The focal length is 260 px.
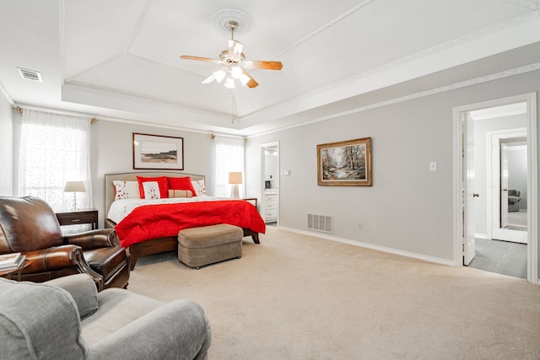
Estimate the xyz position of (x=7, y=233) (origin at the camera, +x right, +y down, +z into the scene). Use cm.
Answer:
(-197, 40, 195)

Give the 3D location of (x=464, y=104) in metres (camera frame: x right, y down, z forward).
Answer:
(2.45, -0.94, 3.29)

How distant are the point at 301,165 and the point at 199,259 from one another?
3.01 meters

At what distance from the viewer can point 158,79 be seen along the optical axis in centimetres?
438

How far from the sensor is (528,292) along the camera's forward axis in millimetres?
2564

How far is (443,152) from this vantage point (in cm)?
348

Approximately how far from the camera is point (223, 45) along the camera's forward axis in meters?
3.48

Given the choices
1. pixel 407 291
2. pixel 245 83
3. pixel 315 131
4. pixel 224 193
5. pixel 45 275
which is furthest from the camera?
pixel 224 193

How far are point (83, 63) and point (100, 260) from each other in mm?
3075

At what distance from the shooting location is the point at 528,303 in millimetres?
2363

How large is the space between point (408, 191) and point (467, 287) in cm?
148

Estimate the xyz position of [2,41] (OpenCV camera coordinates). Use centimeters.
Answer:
(-239, -124, 233)

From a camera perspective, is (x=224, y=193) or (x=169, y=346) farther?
(x=224, y=193)

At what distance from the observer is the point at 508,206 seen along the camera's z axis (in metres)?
5.62

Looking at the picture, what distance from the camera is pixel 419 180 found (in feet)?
12.2

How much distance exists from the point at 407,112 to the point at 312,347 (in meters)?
3.44

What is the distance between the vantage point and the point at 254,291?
2.63m

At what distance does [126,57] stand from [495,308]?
5.21 meters

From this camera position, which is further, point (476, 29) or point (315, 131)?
point (315, 131)

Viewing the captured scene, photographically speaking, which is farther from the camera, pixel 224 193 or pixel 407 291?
pixel 224 193

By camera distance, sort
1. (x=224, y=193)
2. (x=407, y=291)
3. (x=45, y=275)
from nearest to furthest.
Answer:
(x=45, y=275) < (x=407, y=291) < (x=224, y=193)

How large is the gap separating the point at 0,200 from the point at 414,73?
14.2ft

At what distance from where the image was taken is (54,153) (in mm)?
4469
